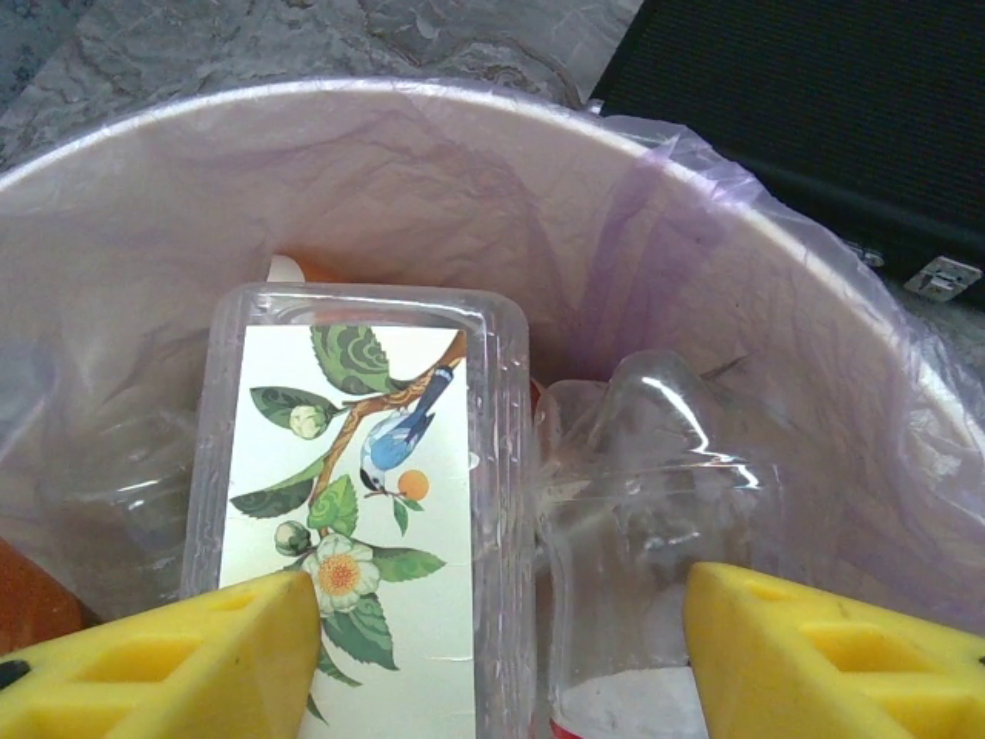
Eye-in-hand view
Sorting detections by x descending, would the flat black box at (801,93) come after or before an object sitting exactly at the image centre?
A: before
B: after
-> A: before
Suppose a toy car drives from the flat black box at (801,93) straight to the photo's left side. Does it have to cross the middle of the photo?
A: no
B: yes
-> B: yes
